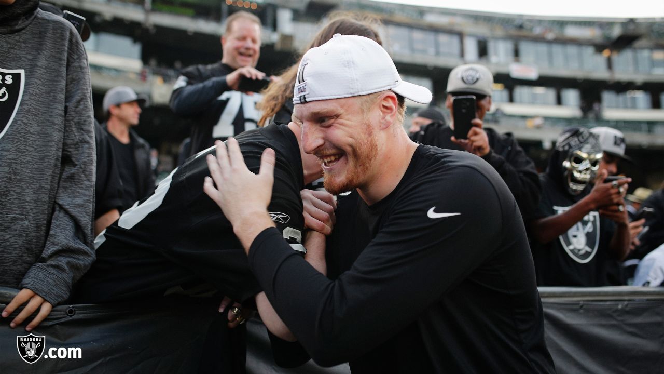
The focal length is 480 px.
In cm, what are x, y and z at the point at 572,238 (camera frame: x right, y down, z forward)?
(197, 42, 394)

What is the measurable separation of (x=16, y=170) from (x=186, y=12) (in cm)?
3351

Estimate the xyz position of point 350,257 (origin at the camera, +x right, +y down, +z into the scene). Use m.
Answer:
(0.08, 0.30, 2.05)

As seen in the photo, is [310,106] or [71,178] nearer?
[310,106]

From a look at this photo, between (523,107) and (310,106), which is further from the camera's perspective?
(523,107)

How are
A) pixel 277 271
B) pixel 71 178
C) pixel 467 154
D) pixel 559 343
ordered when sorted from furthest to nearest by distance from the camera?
pixel 559 343 > pixel 71 178 > pixel 467 154 > pixel 277 271

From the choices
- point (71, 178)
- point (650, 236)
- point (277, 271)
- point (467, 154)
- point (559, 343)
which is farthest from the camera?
point (650, 236)

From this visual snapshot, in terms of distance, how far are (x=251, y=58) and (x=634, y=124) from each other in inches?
1624

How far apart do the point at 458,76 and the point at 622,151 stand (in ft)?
7.40

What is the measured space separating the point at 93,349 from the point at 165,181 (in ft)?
2.51

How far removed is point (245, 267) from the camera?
175cm

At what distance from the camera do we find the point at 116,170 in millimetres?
3289

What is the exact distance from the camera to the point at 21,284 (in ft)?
6.19

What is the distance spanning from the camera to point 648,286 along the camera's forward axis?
3535mm

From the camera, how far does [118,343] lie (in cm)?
209

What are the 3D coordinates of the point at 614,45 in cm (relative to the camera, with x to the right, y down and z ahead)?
(2488, -1241, 4250)

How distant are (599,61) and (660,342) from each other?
45980 mm

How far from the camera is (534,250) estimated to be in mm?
3852

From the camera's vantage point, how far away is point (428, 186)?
1.67 m

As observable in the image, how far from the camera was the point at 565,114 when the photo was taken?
4053cm

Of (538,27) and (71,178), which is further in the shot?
(538,27)

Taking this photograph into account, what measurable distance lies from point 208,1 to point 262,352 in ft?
114

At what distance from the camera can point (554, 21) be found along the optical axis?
4506cm
